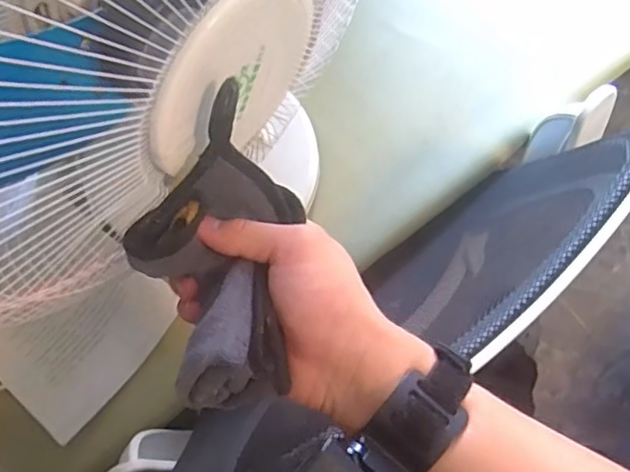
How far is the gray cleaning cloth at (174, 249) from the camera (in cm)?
30.9
